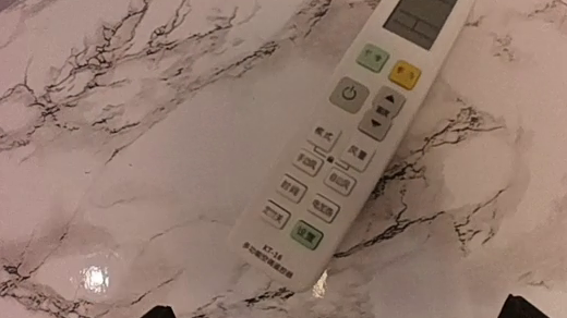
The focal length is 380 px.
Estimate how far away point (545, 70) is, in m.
0.158
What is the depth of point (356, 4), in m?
0.172
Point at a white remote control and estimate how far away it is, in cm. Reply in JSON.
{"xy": [290, 231], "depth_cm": 12.8}
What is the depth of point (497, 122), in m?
0.153
